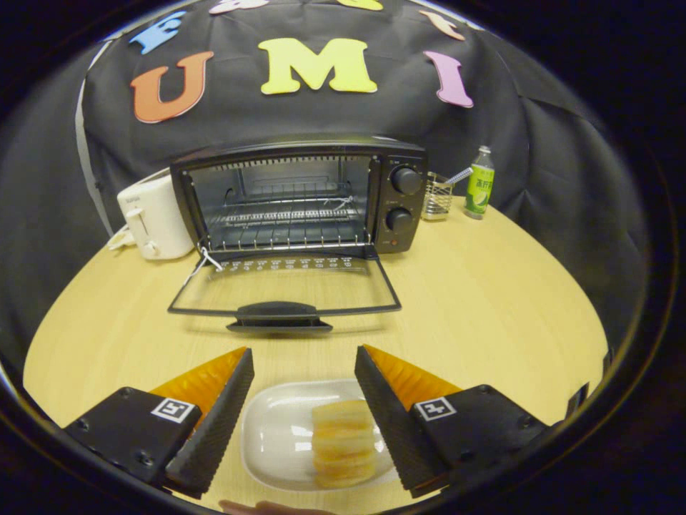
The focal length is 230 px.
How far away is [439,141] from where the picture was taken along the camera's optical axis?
634 mm

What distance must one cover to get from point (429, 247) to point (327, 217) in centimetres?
18.6

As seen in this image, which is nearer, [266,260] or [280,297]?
[280,297]

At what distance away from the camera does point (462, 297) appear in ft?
0.97

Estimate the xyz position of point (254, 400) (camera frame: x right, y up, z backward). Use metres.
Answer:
(-0.071, -0.141, -0.155)

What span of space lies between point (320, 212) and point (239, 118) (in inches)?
17.38

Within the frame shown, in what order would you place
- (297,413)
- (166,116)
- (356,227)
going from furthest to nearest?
(166,116) → (356,227) → (297,413)

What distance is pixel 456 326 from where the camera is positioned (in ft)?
0.83

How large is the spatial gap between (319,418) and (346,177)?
445 millimetres

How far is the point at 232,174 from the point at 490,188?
56.5cm

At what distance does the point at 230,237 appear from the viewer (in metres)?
0.32

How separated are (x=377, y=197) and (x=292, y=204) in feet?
0.61

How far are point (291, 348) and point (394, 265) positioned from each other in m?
0.21

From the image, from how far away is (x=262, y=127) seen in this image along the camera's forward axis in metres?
0.53

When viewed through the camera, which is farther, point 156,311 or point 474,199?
point 474,199

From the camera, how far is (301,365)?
0.20 m

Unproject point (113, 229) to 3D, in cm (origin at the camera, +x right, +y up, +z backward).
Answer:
(-87.6, 14.5, -57.0)

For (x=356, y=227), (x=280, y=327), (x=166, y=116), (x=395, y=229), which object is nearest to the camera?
(x=280, y=327)

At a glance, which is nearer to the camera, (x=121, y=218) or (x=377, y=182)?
(x=377, y=182)

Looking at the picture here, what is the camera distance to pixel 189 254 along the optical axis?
35.2 centimetres

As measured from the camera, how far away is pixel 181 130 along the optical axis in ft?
1.52

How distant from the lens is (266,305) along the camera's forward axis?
214 millimetres

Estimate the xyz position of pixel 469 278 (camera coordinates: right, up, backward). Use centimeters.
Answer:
(19.9, -3.5, -32.7)
